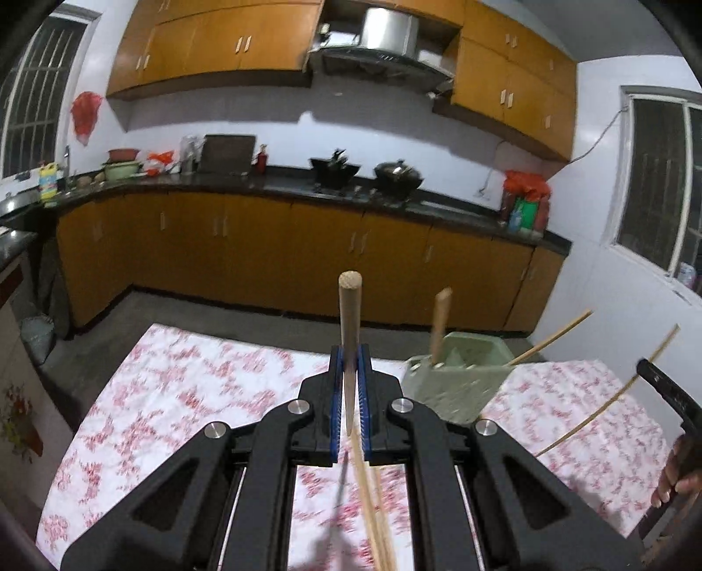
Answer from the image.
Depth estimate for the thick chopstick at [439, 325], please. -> The camera is 21.6 cm from the thick chopstick at [439, 325].
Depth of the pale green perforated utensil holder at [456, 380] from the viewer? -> Somewhere near 27.6 cm.
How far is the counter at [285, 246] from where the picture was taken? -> Approximately 142.2 cm.
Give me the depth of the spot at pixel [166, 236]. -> Maybe 133.5 cm.
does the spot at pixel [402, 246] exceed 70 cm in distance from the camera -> Yes
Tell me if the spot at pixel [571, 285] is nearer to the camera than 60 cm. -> No
